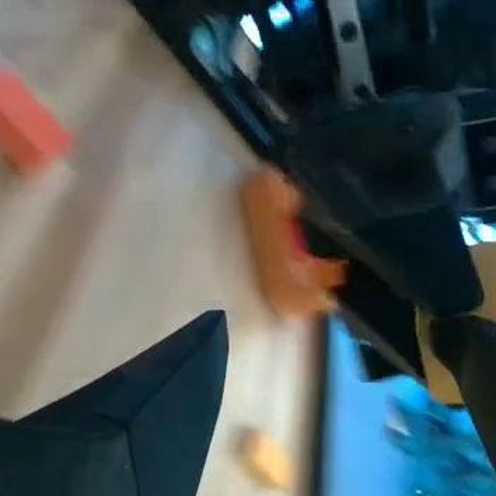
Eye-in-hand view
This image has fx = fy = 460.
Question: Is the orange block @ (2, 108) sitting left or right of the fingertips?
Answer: left

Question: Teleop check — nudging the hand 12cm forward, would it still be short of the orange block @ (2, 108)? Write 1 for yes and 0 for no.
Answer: 1

